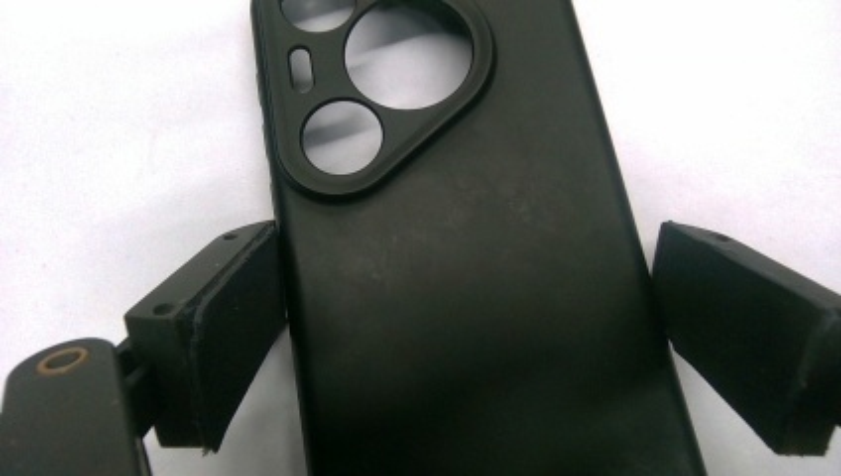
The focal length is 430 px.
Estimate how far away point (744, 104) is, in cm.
10.8
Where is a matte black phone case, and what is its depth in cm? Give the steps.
Pixel: (482, 361)
Opposite edges: (283, 261), (631, 217)
Size in pixels = sqrt((631 - 283)**2 + (261 - 217)**2) = 351 px
True size ~ 7.1 cm
Depth = focal length * true size / size in pixels = 430 * 7.1 / 351 = 8.7 cm
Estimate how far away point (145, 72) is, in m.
0.111
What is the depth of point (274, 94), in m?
0.092
